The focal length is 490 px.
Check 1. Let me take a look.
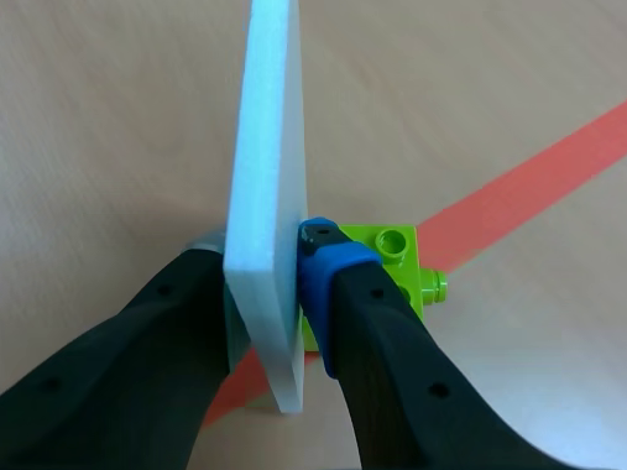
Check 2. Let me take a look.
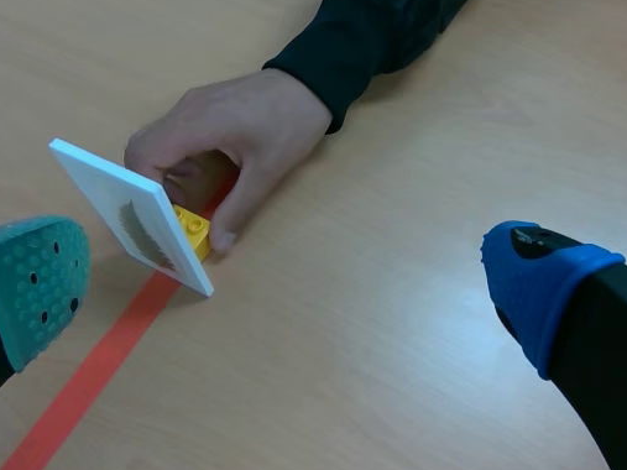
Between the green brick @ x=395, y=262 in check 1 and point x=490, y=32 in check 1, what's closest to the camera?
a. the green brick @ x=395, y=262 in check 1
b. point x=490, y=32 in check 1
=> a. the green brick @ x=395, y=262 in check 1
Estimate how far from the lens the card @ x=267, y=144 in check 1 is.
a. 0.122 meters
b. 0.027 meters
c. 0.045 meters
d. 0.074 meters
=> d. 0.074 meters
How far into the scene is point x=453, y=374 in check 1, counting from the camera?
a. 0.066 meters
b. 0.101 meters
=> a. 0.066 meters
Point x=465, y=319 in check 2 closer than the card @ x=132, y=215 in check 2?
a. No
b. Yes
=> a. No
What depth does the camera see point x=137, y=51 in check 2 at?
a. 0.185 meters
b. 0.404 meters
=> b. 0.404 meters
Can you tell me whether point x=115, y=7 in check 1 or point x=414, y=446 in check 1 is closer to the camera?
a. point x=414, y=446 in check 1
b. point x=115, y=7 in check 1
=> a. point x=414, y=446 in check 1
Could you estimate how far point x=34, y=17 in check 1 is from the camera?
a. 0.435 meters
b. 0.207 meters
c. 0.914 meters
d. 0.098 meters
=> b. 0.207 meters
